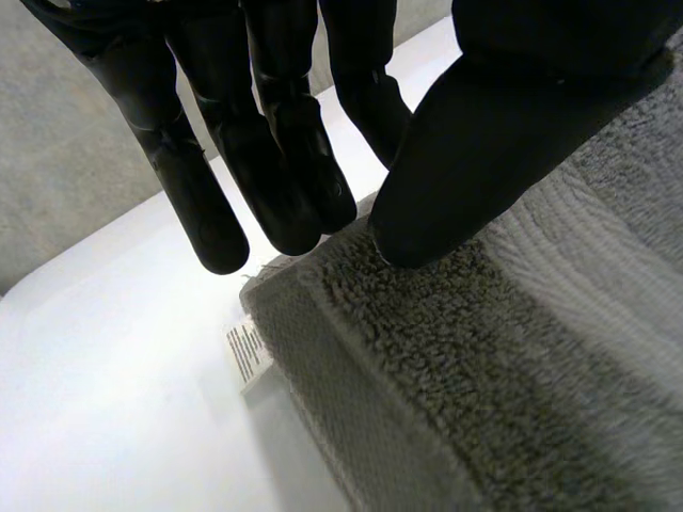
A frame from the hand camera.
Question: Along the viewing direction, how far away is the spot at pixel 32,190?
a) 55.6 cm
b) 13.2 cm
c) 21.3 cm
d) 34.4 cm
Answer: a

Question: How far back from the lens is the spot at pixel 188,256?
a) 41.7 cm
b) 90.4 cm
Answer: a

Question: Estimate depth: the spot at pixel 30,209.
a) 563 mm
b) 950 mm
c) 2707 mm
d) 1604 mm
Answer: a

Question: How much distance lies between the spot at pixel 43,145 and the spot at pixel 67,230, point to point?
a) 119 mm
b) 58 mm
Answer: a

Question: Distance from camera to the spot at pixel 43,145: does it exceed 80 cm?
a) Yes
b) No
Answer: b

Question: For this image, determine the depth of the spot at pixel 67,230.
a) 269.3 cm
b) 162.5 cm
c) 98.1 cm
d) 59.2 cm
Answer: d

